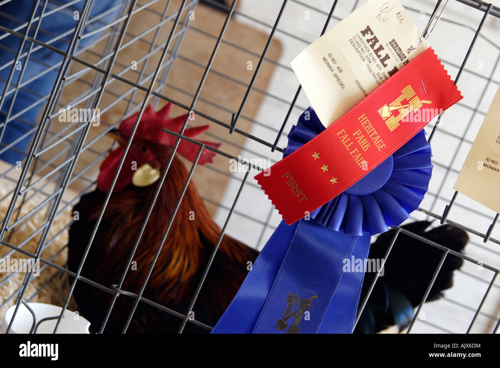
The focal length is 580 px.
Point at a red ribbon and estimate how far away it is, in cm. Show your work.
Position in the image: (360, 138)
Endpoints: (273, 204), (447, 73)
Apparent span = √((447 − 273)² + (204 − 73)²) = 218 px
Physical span ≈ 13.6 cm
Distance = focal length × physical span / apparent span = 580 × 13.6 / 218 = 36.2 cm
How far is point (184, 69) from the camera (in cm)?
76.9
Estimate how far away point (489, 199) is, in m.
0.376
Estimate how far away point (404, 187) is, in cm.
38.4
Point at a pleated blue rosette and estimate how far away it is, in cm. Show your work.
Position in the image: (326, 248)
Endpoints: (254, 332), (424, 131)
Apparent span = √((424 − 254)² + (332 − 131)²) = 263 px
Physical span ≈ 17.8 cm
Distance = focal length × physical span / apparent span = 580 × 17.8 / 263 = 39.3 cm
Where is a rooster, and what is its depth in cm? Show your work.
Position in the image: (176, 245)
Endpoints: (144, 111), (162, 331)
Apparent span = √((162 − 144)² + (331 − 111)²) = 221 px
Physical span ≈ 22.0 cm
Distance = focal length × physical span / apparent span = 580 × 22.0 / 221 = 57.7 cm
